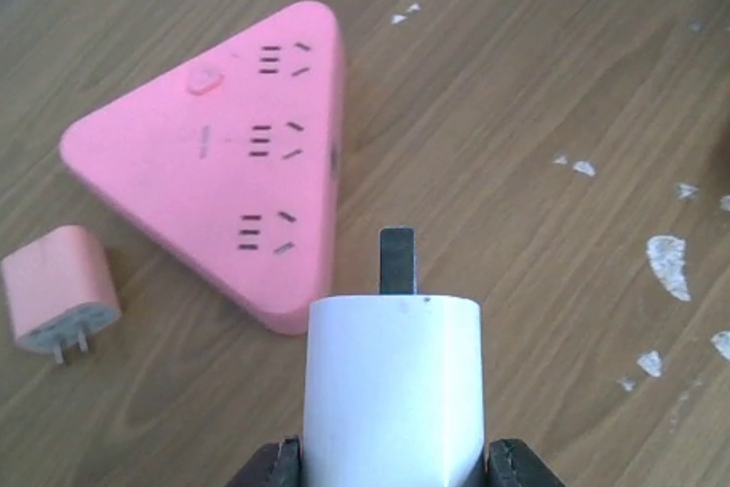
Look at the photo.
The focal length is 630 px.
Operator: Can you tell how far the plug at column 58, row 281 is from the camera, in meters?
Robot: approx. 0.269 m
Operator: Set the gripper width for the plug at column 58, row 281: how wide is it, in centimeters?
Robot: approx. 4.3 cm
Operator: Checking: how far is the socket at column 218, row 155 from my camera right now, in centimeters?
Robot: approx. 26.0 cm
